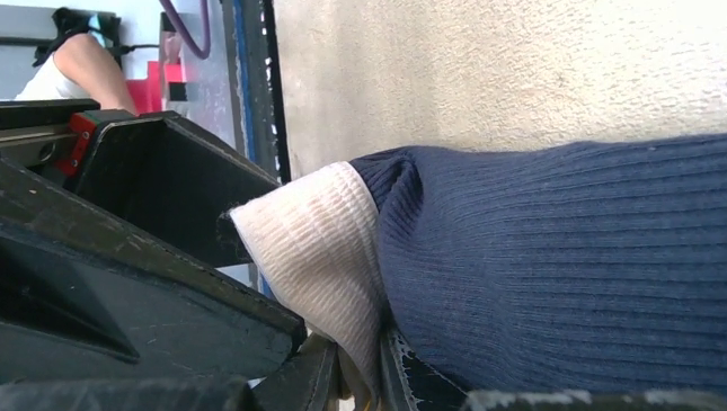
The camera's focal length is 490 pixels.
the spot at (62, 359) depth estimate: 0.11 metres.
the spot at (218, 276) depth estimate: 0.11 metres.
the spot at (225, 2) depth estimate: 0.38 metres.
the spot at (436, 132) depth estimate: 0.13 metres.
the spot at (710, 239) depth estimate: 0.06 metres.
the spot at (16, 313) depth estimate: 0.10 metres.
